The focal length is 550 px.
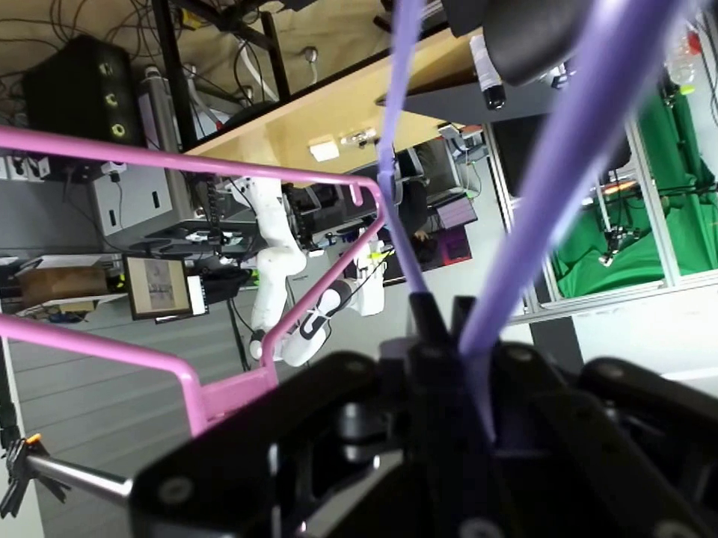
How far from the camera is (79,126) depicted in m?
2.356

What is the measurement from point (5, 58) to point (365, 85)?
1801 millimetres

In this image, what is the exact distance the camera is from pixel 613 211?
312.7 centimetres

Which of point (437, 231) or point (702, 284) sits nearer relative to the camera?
point (702, 284)

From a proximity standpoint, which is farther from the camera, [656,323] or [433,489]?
[656,323]

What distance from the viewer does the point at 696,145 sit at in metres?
3.299

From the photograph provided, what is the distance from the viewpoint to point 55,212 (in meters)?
2.785

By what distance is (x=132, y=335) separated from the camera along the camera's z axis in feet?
11.398

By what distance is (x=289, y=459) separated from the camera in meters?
0.097

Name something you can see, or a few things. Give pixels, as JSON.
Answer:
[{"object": "pink hanger", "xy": [89, 148]}]

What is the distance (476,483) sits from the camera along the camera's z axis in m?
0.078

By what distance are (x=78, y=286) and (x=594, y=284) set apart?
290.6 centimetres

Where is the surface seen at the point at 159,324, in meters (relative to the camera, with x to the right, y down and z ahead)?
(-1.354, 0.379, 3.693)

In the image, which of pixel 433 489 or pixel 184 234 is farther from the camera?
pixel 184 234

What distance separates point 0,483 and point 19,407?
491 millimetres

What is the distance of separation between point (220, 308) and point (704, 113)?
137.78 inches

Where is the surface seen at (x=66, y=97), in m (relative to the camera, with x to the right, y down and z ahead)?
(-1.290, -0.757, 2.393)

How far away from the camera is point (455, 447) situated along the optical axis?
8.9cm
